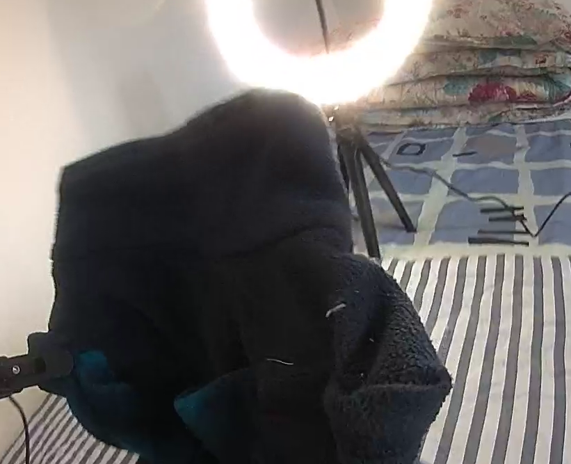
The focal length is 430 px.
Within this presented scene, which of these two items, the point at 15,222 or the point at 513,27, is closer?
the point at 15,222

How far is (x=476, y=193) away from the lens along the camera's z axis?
2.006ft

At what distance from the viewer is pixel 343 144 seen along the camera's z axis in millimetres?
524

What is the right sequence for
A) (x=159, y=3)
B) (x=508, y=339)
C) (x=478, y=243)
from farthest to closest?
(x=159, y=3)
(x=478, y=243)
(x=508, y=339)

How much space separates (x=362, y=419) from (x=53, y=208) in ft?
2.03

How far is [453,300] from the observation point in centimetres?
40.4

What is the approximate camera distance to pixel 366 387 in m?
0.08

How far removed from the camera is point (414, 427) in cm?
8.0

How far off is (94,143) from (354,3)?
101.2 cm

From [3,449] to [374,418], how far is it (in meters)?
0.61

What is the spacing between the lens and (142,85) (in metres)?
0.70

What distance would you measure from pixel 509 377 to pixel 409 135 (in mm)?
745

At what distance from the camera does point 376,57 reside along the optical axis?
0.47 metres

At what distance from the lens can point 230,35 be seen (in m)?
0.48

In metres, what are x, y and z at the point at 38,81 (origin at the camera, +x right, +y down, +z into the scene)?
(-0.377, -0.246, 0.541)

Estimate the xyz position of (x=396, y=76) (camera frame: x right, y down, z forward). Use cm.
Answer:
(24.5, -38.2, 95.1)

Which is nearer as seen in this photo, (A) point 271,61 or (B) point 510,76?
(A) point 271,61

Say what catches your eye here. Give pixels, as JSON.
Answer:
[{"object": "black tripod", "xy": [319, 15]}]
